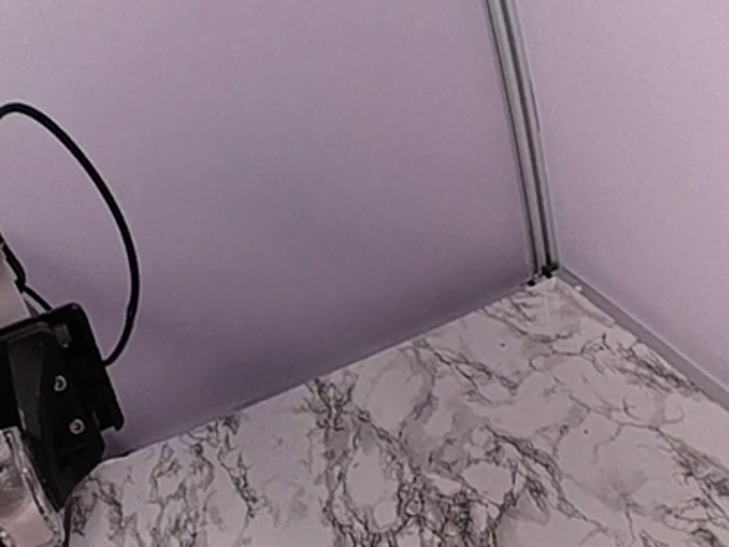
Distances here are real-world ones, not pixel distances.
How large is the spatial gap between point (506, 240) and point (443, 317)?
0.462ft

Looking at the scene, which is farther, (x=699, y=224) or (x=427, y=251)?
(x=427, y=251)

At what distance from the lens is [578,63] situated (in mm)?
650

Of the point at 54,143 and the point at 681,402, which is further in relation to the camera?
the point at 54,143

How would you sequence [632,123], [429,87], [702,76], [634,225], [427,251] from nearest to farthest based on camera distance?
1. [702,76]
2. [632,123]
3. [634,225]
4. [429,87]
5. [427,251]

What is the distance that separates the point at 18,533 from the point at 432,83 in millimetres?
683

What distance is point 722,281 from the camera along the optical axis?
545 mm

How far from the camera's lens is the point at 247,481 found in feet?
2.111

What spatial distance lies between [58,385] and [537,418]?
0.494 meters

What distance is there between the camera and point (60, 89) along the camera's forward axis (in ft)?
1.993

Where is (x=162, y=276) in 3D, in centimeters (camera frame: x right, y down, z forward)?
(-24.4, 0.2, 72.6)

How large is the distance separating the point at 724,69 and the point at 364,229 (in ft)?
1.540

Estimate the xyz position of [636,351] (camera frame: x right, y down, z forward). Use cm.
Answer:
(30.7, 8.5, 65.1)

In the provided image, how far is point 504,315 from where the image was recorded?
782mm

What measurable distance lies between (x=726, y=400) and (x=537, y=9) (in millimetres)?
489

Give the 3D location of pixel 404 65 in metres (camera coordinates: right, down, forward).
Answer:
(0.048, -0.250, 0.720)

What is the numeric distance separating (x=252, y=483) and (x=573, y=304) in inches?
17.56

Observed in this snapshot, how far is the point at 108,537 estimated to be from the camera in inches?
24.13

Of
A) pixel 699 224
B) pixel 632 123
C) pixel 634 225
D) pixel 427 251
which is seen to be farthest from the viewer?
pixel 427 251

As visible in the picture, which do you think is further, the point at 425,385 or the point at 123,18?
the point at 425,385

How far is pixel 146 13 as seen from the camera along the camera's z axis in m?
0.607

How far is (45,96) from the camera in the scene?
0.604 m

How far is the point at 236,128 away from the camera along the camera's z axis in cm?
68.8
